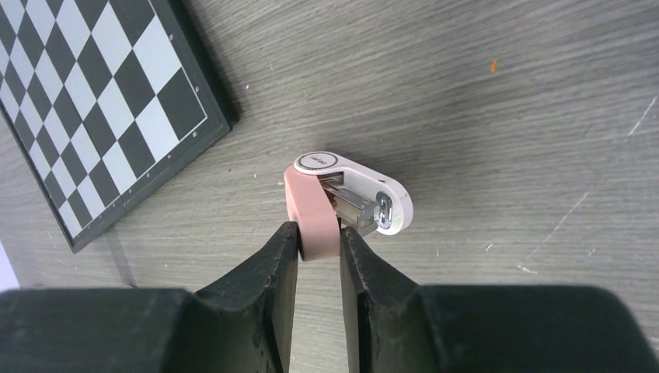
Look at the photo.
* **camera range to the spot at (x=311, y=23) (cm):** 17.5
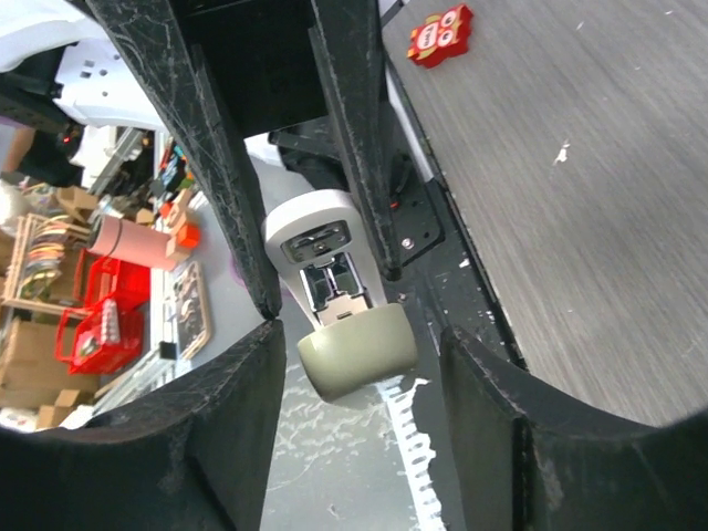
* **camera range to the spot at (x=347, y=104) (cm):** 12.6
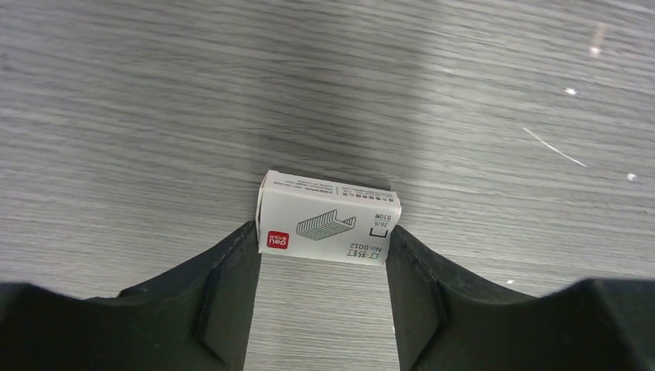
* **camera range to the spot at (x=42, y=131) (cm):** 12.7
